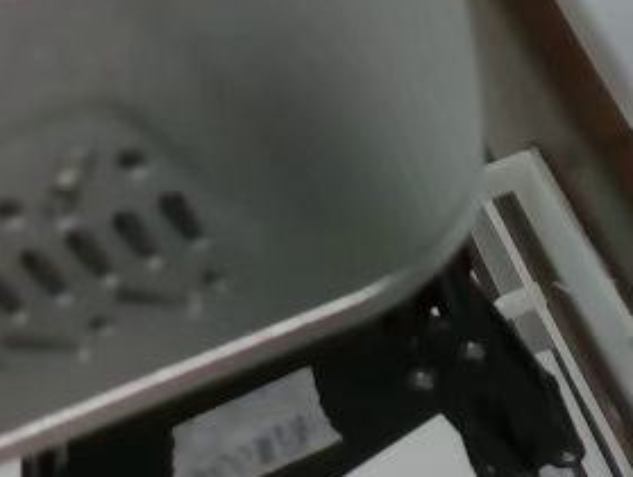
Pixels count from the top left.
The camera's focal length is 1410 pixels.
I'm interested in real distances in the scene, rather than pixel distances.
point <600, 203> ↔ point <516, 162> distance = 1 inch.
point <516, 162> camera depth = 13 inches.
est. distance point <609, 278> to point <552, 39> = 2 inches.
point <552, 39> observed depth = 12 inches.
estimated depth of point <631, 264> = 12 inches.
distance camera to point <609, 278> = 13 inches.
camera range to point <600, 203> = 13 inches.
